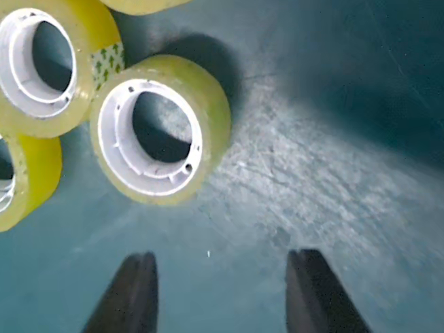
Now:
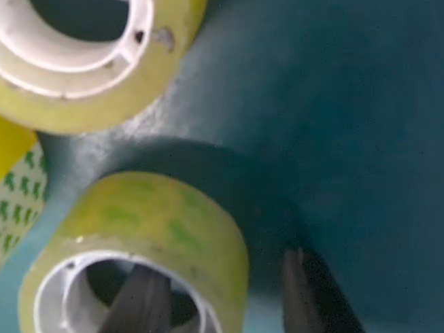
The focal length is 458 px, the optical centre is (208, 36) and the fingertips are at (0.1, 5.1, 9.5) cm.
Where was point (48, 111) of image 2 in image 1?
[128, 0]
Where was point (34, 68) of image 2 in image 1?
out of view
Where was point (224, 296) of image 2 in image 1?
[208, 124]
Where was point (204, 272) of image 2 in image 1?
[200, 101]
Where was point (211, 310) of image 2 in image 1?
[200, 131]
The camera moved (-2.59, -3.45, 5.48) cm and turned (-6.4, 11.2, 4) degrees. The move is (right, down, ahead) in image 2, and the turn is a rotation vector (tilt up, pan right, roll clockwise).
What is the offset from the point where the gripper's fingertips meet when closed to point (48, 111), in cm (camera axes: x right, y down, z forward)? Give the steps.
Same point in image 1: (128, 0)
Lens distortion: small
Corrected for the turn = (128, 0) rotated by (6.4, -11.2, -4) degrees = (25, -46)
Disparity in y = -46 - 111 = -157 px
Pixels from centre = -46 - 36 = -82 px
Depth = (focal length * move down - pixels from centre * move ahead) / disparity = (458 * (-3.45) - (-82) * 5.48) / (-157) = (-1580.1 - (-449.36)) / (-157) = -1130.74 / (-157) = 7.2 cm
Right of the camera = (x - centre x) * depth / focal length = (48 - 208) * 7.2 / 458 = -2.5 cm
Down from the camera = (y - centre y) * depth / focal length = (111 - 36) * 7.2 / 458 = 1.2 cm
From the fingertips = (right, down, depth) - fingertips = (-2.5, 1.2, 7.2) - (0.1, 5.1, 9.5) = (-2.6, -3.9, -2.3) cm
Between the fingers? no
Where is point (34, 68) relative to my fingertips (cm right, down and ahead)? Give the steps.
Same point in image 1: out of view, so can't triangulate
Depth by eye: about 8.0 cm
Right of the camera = (x - centre x) * depth / focal length = (34 - 208) * 8.0 / 458 = -3.0 cm
Down from the camera = (y - centre y) * depth / focal length = (68 - 36) * 8.0 / 458 = 0.6 cm
From the fingertips = (right, down, depth) - fingertips = (-3.0, 0.6, 8.0) - (0.1, 5.1, 9.5) = (-3.1, -4.5, -1.5) cm
Between the fingers? no
